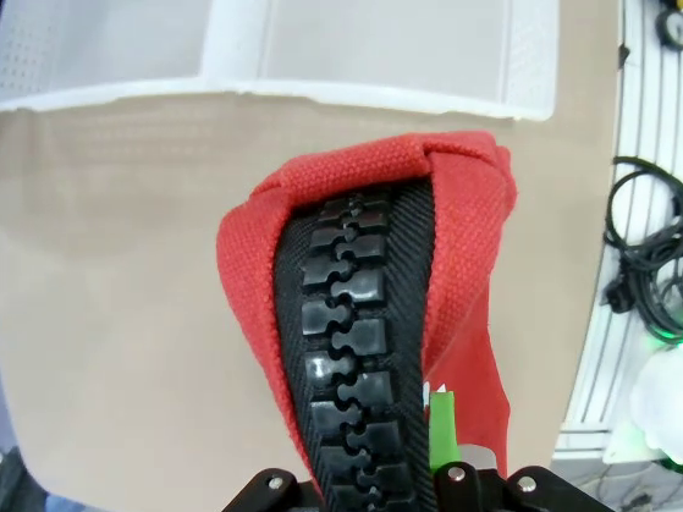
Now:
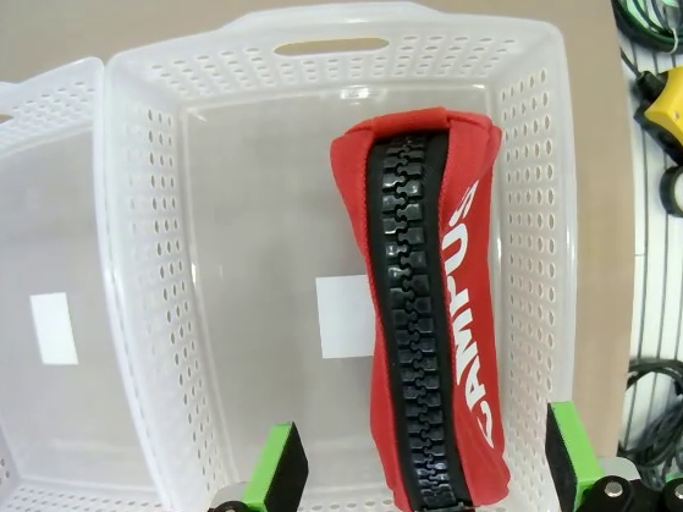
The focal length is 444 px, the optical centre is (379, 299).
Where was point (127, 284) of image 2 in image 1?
out of view
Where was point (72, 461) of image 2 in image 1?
[111, 68]
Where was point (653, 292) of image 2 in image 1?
[649, 103]
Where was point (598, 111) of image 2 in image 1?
out of view
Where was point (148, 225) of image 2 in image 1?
out of view
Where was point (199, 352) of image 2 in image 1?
out of view
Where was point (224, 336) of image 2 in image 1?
out of view
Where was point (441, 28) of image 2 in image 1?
out of view
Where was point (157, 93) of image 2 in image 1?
out of view
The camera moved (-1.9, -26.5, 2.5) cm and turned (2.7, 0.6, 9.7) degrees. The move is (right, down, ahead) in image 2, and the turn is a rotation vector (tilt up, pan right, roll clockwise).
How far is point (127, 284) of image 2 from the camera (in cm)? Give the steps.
Same point in image 1: out of view, so can't triangulate
Depth by eye ≈ 18.5 cm
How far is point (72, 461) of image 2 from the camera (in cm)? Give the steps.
Same point in image 1: (111, 68)
Lens distortion: too large to triangulate
Depth by eye ≈ 27.0 cm
